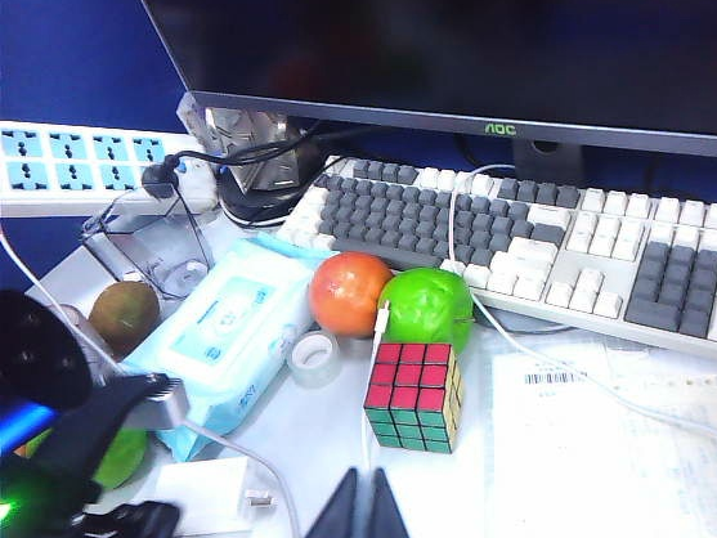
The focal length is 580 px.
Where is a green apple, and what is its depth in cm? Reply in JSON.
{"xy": [430, 301], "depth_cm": 45.4}
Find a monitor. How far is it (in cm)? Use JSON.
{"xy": [636, 45], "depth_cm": 34.4}
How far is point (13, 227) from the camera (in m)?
0.66
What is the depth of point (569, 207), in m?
0.54
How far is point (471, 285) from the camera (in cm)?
51.2
